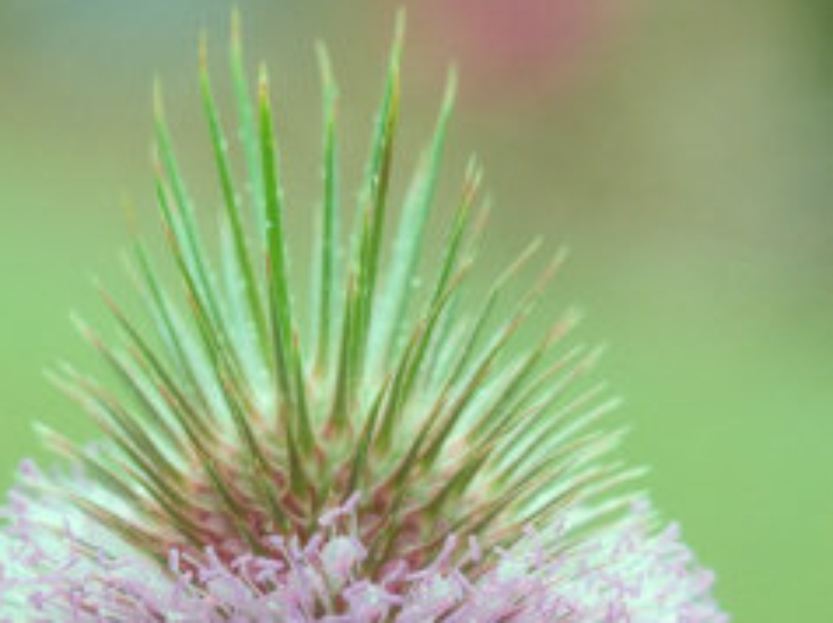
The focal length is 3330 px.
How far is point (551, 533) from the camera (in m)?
0.192
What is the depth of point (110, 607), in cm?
19.2
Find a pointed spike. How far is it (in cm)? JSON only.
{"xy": [232, 204], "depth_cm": 18.9}
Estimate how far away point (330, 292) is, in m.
0.196
